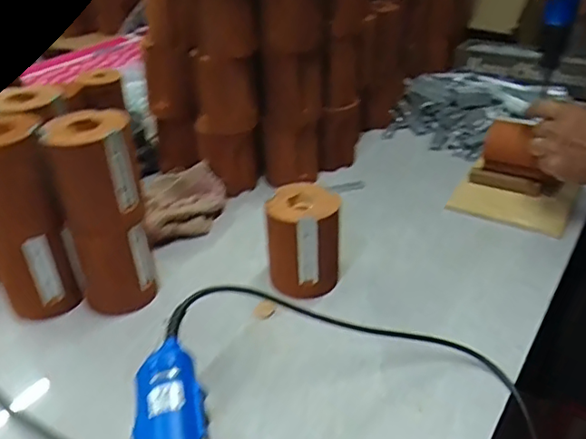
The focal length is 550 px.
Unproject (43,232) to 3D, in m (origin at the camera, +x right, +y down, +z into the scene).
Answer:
(-0.243, 0.013, 0.537)

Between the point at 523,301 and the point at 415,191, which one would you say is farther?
the point at 415,191

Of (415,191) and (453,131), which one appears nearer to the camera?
(415,191)

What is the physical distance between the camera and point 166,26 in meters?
0.69

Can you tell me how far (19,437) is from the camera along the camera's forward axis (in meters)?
0.46

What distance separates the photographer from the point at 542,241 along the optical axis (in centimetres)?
65.6

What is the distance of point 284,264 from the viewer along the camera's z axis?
0.57 meters

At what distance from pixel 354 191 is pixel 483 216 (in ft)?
0.56

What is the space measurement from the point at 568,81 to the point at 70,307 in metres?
0.95

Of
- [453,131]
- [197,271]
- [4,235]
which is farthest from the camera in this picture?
[453,131]

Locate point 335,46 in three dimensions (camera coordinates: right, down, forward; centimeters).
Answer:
(5.7, -23.3, 74.5)

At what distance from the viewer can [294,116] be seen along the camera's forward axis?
0.73m

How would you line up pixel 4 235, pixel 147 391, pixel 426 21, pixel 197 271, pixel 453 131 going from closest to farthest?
pixel 147 391 < pixel 4 235 < pixel 197 271 < pixel 453 131 < pixel 426 21

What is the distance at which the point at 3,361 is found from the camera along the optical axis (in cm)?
53.0

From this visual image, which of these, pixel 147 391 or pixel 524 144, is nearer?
pixel 147 391

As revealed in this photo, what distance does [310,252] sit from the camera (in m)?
0.56

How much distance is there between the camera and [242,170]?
0.75 m

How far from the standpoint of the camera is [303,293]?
58.6 centimetres

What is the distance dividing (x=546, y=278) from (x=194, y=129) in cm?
47.1

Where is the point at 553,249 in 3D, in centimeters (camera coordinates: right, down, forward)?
(30.3, 3.5, 64.2)

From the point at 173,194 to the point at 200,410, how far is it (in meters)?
0.41

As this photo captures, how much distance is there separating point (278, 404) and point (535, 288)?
0.31 metres

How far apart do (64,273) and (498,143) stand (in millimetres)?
578
